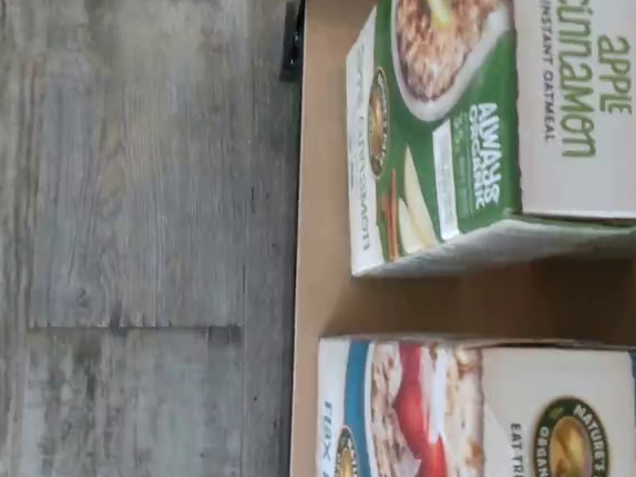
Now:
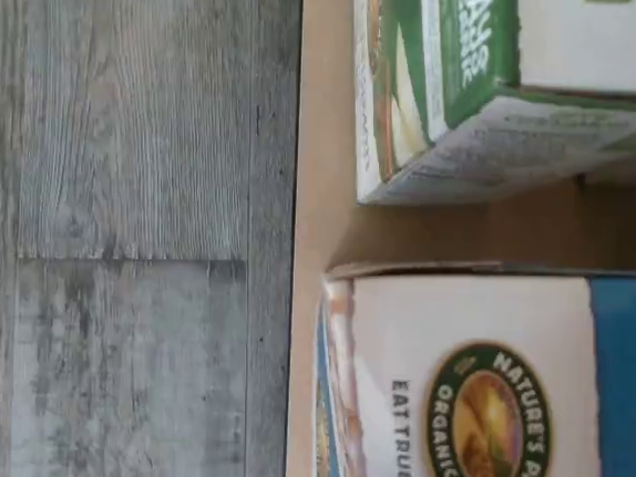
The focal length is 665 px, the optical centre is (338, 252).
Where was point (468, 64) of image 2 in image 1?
[481, 194]
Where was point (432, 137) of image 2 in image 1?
[444, 237]
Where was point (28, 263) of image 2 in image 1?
[38, 332]
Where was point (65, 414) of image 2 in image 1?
[71, 474]
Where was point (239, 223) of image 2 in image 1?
[236, 292]
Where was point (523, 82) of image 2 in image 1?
[524, 211]
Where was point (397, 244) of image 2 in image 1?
[385, 311]
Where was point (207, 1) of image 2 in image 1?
[207, 97]
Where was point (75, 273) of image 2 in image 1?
[83, 341]
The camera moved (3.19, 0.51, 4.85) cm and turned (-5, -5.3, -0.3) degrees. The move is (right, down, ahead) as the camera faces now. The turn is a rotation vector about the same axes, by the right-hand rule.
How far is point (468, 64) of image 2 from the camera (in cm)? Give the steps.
Match in image 1: (481, 194)
Lens distortion: small
Without the rotation = (481, 194) rotated by (5, 5.3, 0.3) degrees = (549, 134)
Disparity in x = 549 − 468 = 81 px
Pixels from centre = 549 − 338 = 211 px
Depth = (focal length × move right − pixels from centre × move ahead) ÷ disparity = (665 × 3.19 − 211 × 4.85) ÷ 81 = (2121.35 − 1023.35) ÷ 81 = 1098 ÷ 81 = 13.6 cm
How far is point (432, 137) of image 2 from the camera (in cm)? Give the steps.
Match in image 1: (444, 237)
Lens distortion: small
Without the rotation = (444, 237) rotated by (5, 5.3, 0.3) degrees = (509, 179)
Disparity in x = 509 − 432 = 77 px
Pixels from centre = 509 − 338 = 171 px
Depth = (focal length × move right − pixels from centre × move ahead) ÷ disparity = (665 × 3.19 − 171 × 4.85) ÷ 77 = (2121.35 − 829.35) ÷ 77 = 1292 ÷ 77 = 16.8 cm
